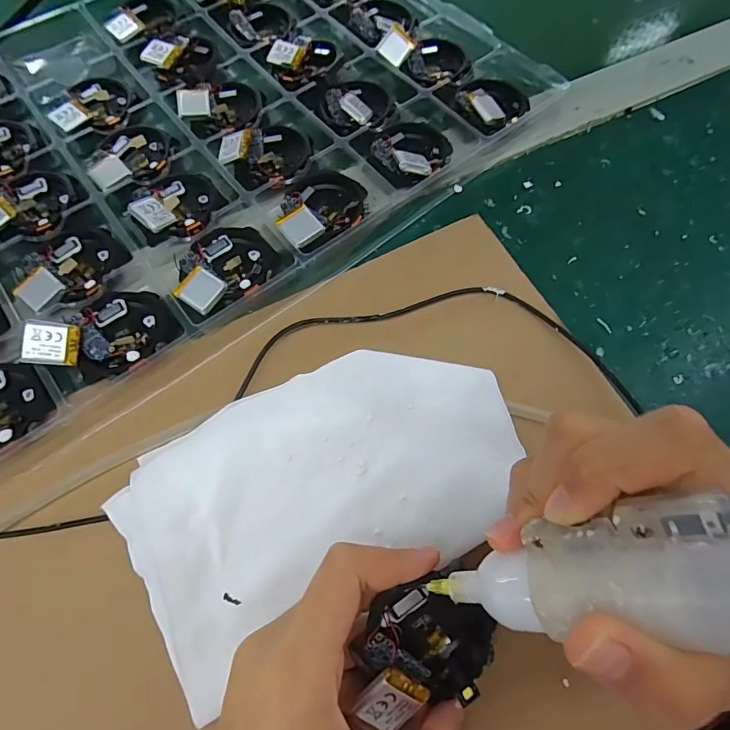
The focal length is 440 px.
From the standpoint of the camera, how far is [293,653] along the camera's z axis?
142 millimetres

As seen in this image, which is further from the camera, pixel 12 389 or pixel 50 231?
pixel 50 231

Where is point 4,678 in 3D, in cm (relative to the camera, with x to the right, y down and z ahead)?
(-17.8, 15.4, 21.8)

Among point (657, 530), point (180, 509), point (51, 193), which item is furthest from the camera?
point (51, 193)

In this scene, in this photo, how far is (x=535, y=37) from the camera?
510mm

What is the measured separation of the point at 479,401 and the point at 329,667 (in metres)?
0.13

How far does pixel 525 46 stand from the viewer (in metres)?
0.52

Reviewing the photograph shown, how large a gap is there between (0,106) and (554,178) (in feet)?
1.27

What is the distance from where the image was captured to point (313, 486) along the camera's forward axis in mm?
217

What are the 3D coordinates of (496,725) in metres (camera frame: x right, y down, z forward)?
(0.055, 0.152, 0.187)

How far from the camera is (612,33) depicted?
18.58 inches

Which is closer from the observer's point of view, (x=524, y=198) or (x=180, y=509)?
(x=180, y=509)

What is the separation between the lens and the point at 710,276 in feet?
0.88

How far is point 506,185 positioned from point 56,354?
0.28 m

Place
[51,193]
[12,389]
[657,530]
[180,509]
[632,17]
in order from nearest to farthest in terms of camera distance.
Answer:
[657,530]
[180,509]
[12,389]
[51,193]
[632,17]

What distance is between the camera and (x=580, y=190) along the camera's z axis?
0.955 ft

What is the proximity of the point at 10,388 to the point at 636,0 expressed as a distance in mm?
650

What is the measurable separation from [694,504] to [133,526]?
0.703 ft

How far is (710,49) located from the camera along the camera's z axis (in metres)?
0.33

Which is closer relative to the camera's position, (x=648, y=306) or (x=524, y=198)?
(x=648, y=306)

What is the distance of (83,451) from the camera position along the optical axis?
22.7 cm

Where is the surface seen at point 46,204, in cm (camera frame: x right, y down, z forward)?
(-20.4, -10.3, 28.3)

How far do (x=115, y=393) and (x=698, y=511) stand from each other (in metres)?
0.24
